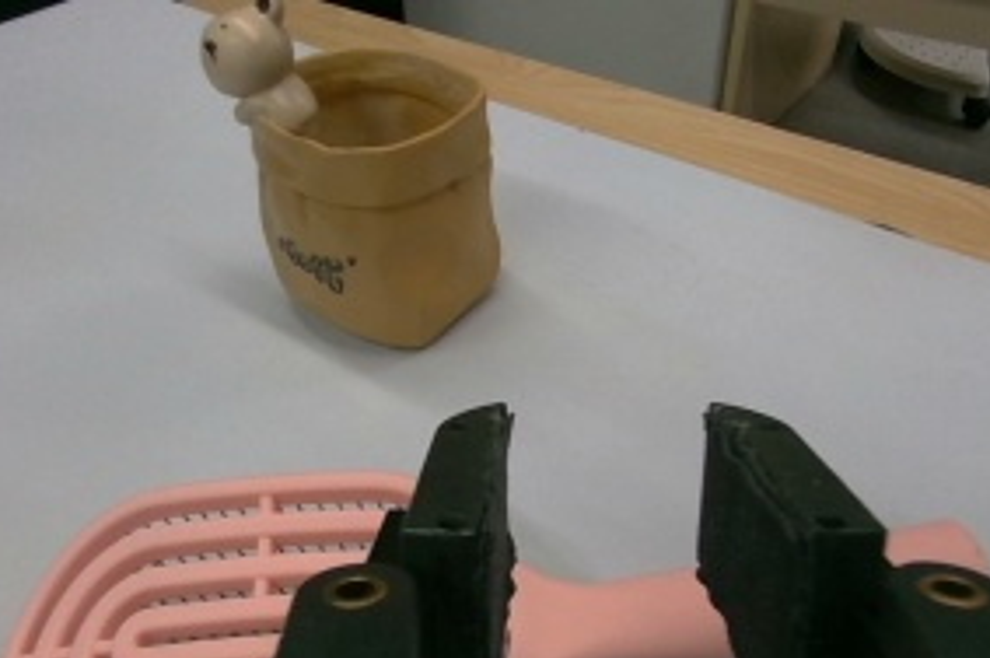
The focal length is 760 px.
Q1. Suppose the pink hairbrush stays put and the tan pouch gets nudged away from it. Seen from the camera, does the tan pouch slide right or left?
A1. right

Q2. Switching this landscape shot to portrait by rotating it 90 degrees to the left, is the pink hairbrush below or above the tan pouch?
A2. below

